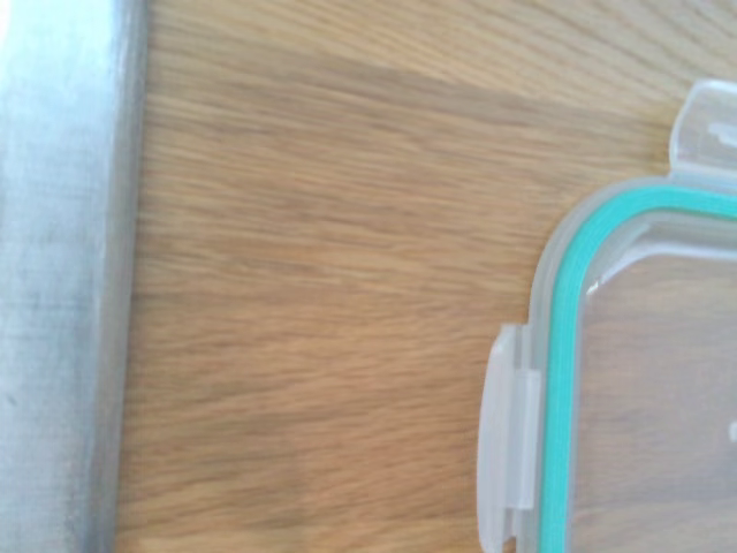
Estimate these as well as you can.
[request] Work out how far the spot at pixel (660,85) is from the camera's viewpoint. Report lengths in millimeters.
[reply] Roughly 189 millimeters
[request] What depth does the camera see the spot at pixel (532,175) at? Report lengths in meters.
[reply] Roughly 0.173 meters
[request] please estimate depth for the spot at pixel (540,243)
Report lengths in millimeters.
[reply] Roughly 174 millimeters
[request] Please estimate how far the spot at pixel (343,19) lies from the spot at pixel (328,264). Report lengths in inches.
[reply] Roughly 2.1 inches
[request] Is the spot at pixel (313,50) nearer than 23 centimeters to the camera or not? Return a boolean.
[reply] True
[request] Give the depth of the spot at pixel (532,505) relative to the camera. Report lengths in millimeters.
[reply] Roughly 167 millimeters
